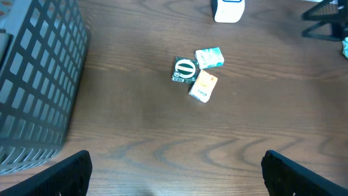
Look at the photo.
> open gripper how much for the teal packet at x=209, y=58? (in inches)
2.9
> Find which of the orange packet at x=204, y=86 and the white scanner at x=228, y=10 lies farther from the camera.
white scanner
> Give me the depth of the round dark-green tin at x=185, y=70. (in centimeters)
47.8
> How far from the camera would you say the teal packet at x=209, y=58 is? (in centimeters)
49.2
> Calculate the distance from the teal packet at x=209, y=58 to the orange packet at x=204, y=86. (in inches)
3.4
